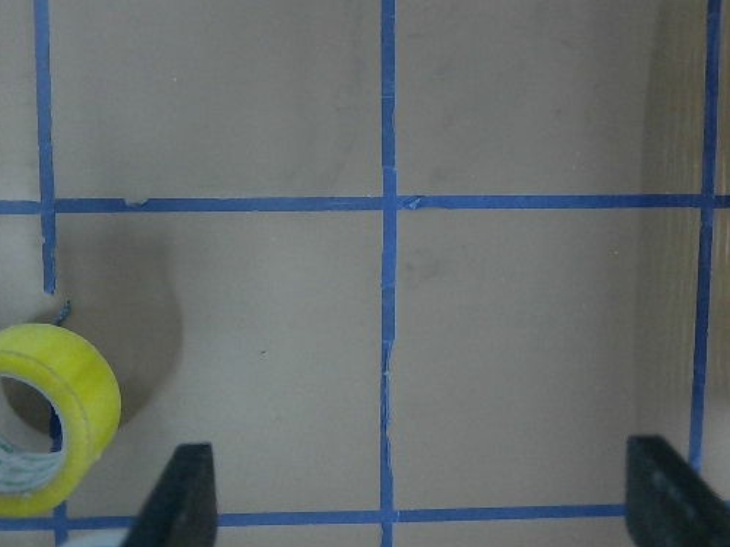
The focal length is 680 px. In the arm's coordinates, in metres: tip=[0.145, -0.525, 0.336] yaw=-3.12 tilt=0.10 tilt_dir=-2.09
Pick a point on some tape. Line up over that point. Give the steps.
Tape: at (10, 480)
Going straight down, the gripper lands at: (364, 281)
Gap right in the picture ≈ -0.239 m
Gap up in the picture ≈ -0.121 m
Picture right, in the arm's axes = (cos(yaw), sin(yaw)) = (cos(-3.12), sin(-3.12)) = (-1.000, -0.022)
Picture up, in the arm's axes = (-sin(yaw), cos(yaw)) = (0.022, -1.000)
Move = gap right × picture right + gap up × picture up = -0.239 × (-1.000, -0.022) + (-0.121) × (0.022, -1.000) = (0.236, 0.126) m
Target = tip + move = (0.145, -0.525) + (0.236, 0.126) = (0.381, -0.399) m
Distance to move = √(0.236² + 0.126²) = 0.268 m
Lined up to begin with (within 0.02 m)? 0.268 ≥ 0.02, so no
